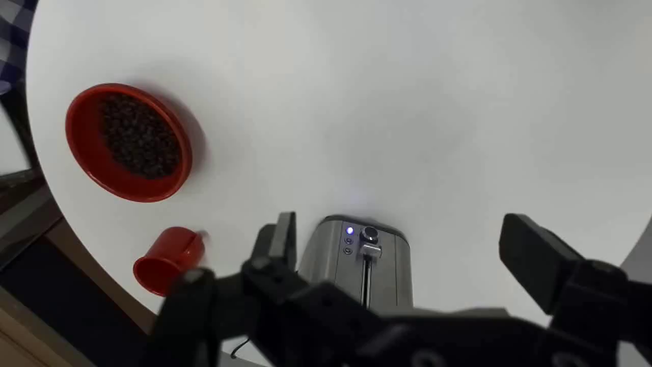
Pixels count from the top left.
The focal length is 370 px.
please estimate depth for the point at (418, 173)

About 51.4 cm

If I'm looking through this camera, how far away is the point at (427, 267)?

About 60.5 cm

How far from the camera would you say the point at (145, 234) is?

About 65.1 cm

